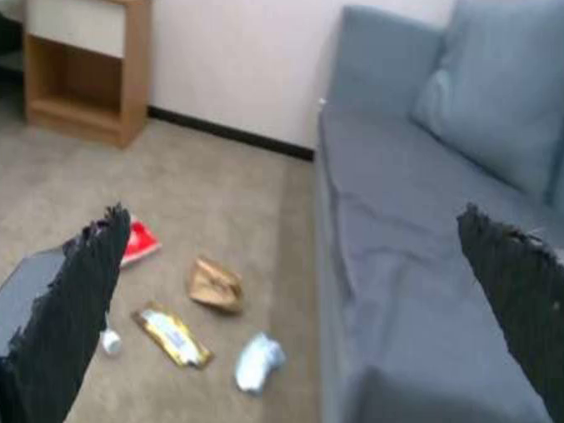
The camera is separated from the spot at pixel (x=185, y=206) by 139.8 centimeters.
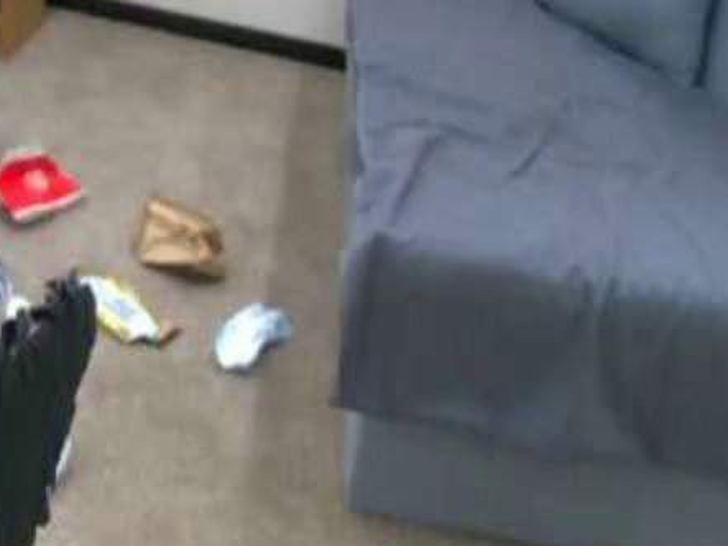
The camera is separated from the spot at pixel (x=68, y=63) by 190.9 centimeters.
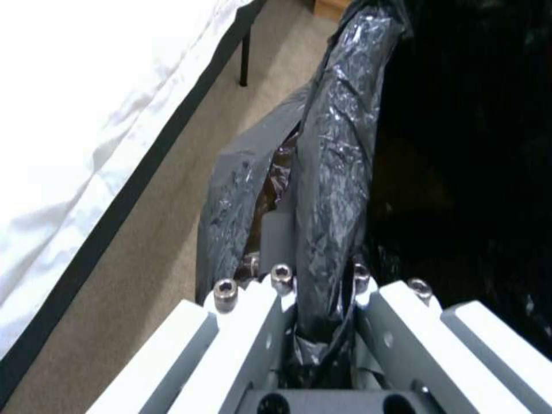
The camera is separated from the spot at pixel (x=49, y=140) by 19.0 centimeters.
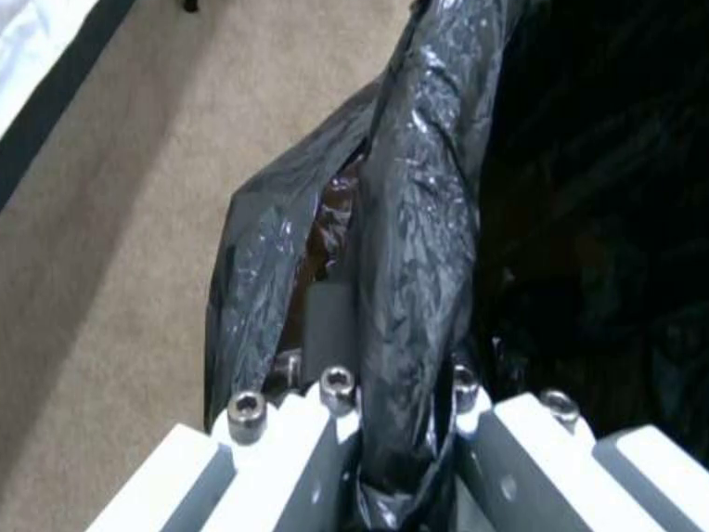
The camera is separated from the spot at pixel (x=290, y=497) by 6.9 centimeters.
